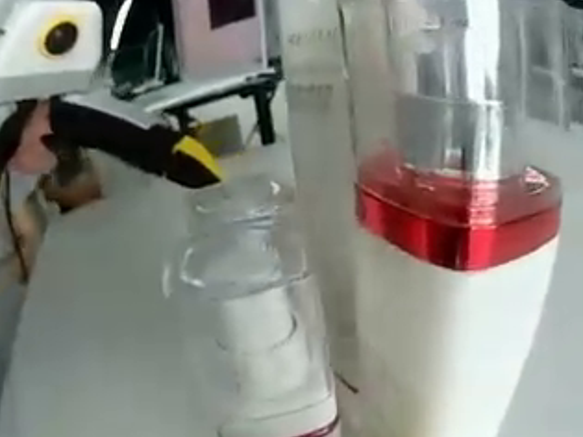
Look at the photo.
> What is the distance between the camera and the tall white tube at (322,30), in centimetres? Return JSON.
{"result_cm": 10.3}
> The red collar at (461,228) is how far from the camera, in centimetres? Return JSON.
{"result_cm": 6.0}
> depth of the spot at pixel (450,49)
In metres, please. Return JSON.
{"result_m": 0.058}
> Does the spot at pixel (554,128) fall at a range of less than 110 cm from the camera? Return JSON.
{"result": true}
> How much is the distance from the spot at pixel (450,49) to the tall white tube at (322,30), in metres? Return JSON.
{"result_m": 0.055}
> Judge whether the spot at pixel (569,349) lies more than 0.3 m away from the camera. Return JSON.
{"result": false}
